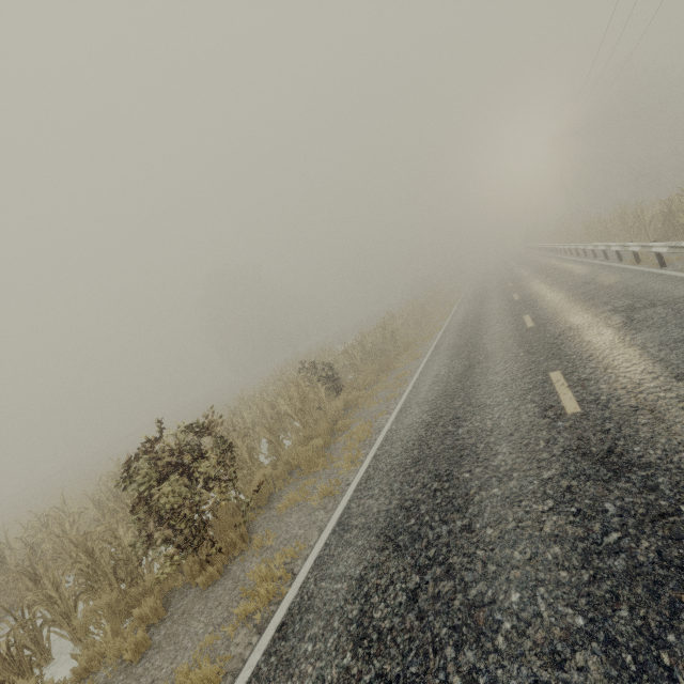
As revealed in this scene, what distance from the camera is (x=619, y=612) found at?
235 cm

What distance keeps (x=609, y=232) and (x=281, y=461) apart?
76.1 ft

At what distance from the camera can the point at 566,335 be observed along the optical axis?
26.3ft

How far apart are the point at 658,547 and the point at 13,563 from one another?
12491mm

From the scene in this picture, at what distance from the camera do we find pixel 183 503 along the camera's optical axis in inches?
225

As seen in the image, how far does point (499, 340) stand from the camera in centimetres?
1021

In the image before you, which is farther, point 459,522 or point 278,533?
point 278,533

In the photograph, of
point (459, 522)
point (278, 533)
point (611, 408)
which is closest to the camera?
point (459, 522)

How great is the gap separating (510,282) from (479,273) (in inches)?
1090

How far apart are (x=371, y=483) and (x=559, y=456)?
9.43 feet

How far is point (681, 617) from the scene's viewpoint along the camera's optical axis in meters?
2.17

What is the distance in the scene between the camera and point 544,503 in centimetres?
355

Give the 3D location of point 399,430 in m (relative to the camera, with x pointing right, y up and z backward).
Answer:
(1.24, -1.91, -7.43)

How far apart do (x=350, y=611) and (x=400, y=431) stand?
413cm

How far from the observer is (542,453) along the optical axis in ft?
14.2

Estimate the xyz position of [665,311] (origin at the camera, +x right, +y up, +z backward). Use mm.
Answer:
(6514, 614, -6891)

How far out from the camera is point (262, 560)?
5309mm

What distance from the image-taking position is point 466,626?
8.98 ft

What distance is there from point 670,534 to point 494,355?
667cm

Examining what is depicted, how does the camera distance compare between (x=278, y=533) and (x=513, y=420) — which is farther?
(x=278, y=533)

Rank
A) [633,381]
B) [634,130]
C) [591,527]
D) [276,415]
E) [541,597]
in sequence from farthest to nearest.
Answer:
1. [634,130]
2. [276,415]
3. [633,381]
4. [591,527]
5. [541,597]

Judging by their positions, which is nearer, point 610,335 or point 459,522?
point 459,522
